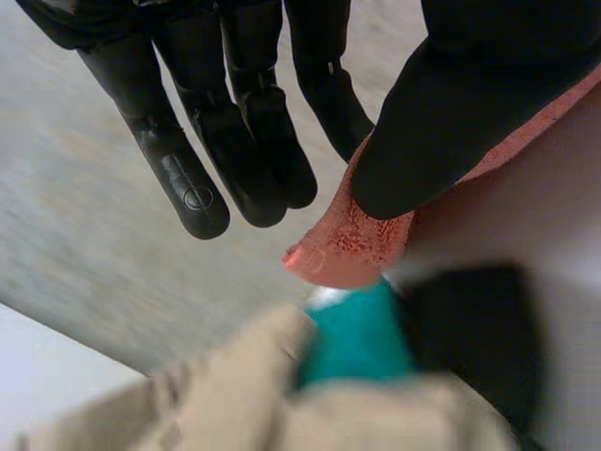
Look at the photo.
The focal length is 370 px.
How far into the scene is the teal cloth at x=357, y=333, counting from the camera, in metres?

0.259 metres or so.

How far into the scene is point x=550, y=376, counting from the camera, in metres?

0.181 metres or so.

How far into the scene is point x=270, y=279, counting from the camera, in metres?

0.609 metres or so.

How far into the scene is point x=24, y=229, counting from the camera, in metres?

0.552 metres or so.

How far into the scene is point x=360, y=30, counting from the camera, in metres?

0.586 metres or so.

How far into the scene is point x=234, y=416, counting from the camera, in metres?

0.209 metres or so.

